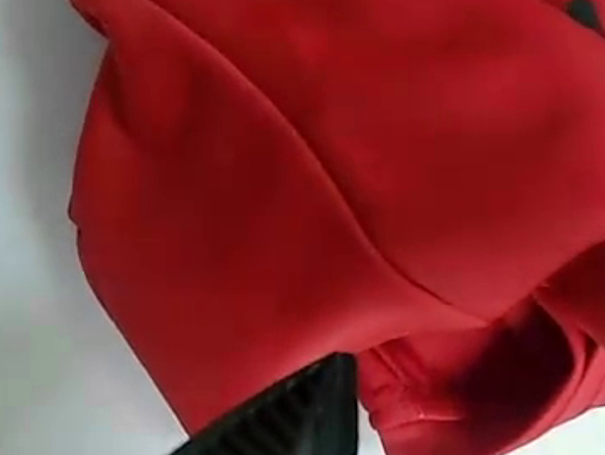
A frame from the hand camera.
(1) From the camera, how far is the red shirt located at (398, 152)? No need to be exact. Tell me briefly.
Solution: 14 cm.
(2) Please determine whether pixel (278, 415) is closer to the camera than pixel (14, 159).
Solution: yes
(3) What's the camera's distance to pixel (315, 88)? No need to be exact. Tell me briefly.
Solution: It's 15 cm away.
